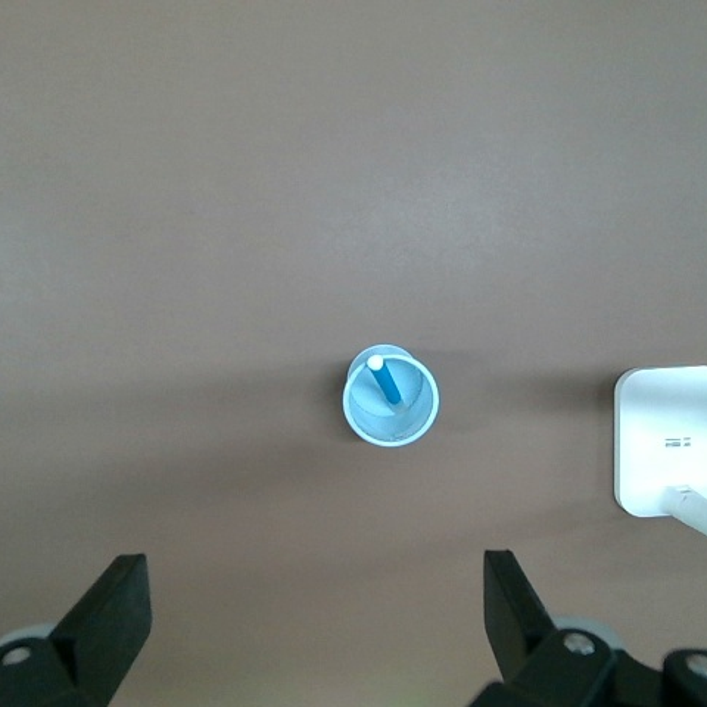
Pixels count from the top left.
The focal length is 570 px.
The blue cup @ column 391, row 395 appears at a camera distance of 23.8 inches.
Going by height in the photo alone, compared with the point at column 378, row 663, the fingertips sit higher.
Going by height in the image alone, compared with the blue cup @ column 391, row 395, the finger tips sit lower.
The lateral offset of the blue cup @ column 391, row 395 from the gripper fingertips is 2.1 inches to the right.
